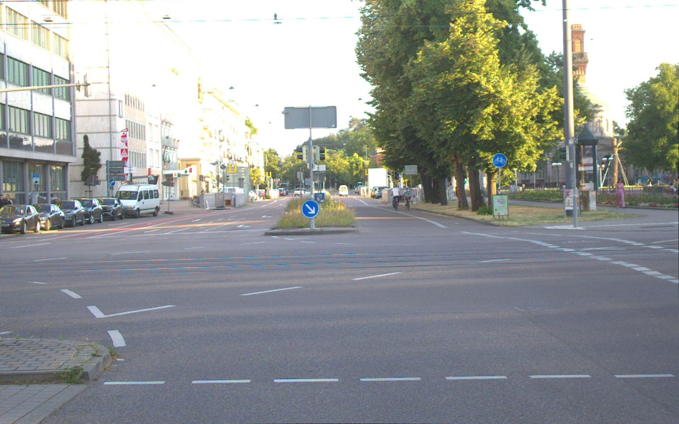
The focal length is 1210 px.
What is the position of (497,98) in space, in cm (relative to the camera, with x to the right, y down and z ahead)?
(753, -511, 5690)

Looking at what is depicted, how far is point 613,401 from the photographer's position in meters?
9.03

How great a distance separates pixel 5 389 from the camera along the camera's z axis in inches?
383

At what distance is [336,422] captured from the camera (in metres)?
8.27

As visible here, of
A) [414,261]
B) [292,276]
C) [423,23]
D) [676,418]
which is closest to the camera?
[676,418]

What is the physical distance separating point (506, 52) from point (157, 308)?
4510 centimetres

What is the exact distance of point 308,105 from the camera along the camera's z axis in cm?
4614

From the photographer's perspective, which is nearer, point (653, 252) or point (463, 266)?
point (463, 266)

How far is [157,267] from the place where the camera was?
24.4 metres

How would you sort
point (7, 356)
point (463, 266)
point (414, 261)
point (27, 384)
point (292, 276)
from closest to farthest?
point (27, 384) < point (7, 356) < point (292, 276) < point (463, 266) < point (414, 261)

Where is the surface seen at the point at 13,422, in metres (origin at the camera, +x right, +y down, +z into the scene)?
(-2.18, 1.44, 8.16)

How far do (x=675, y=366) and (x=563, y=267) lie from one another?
10.6 m

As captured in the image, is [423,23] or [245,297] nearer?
[245,297]

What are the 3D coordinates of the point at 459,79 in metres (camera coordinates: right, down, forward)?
(5.93, -6.17, 58.71)

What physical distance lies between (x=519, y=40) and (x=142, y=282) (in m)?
51.1

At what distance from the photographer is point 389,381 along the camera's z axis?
10.1 meters

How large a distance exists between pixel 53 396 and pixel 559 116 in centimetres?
5366

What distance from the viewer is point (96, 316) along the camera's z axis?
600 inches

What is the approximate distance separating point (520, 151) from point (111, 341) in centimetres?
4738

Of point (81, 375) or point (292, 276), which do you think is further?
point (292, 276)

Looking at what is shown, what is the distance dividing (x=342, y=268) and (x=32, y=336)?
32.3ft

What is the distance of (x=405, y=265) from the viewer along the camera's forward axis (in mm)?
23045

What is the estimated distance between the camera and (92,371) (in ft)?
32.6
